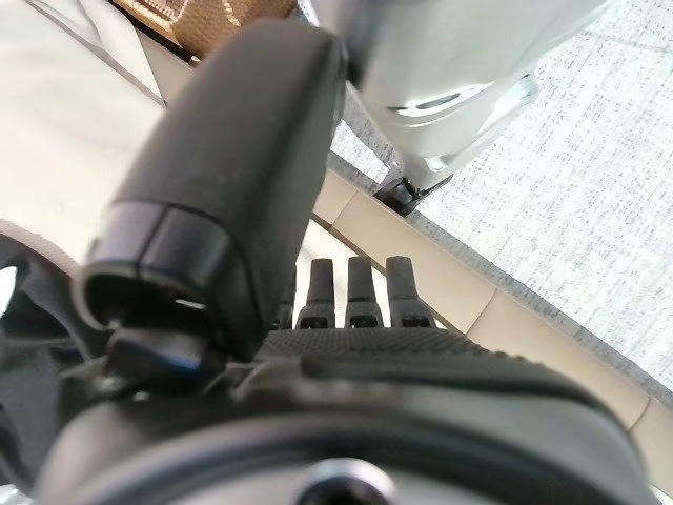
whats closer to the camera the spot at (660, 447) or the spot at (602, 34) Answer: spot at (660, 447)
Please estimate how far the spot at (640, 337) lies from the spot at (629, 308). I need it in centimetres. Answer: 5.8
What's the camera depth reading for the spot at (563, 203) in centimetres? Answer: 54.7
